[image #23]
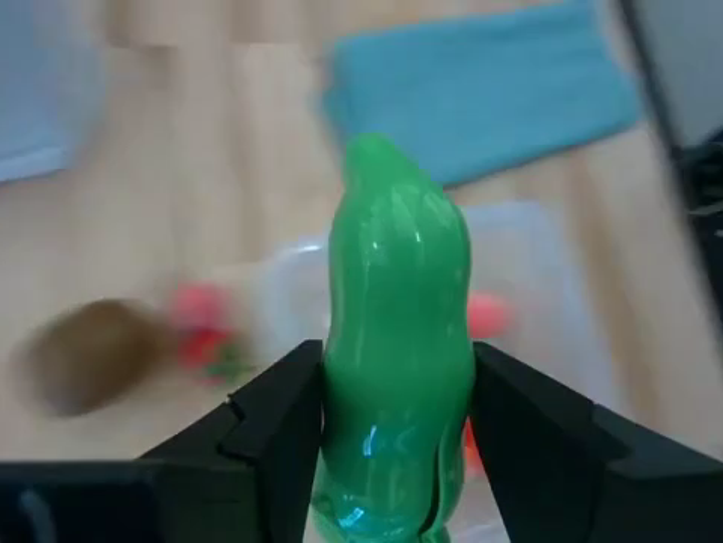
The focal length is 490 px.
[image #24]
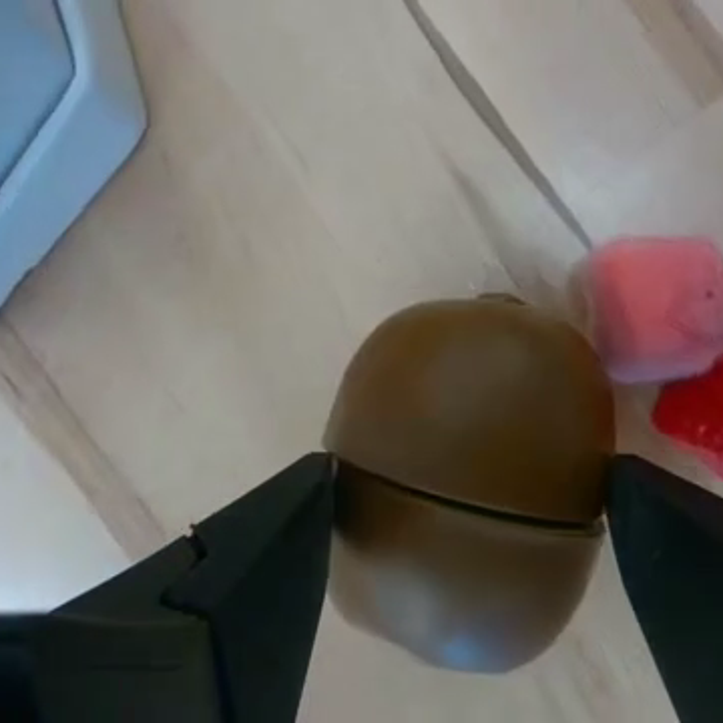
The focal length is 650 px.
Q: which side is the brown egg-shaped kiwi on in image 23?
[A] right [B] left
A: B
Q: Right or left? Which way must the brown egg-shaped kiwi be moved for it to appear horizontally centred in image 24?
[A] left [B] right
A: A
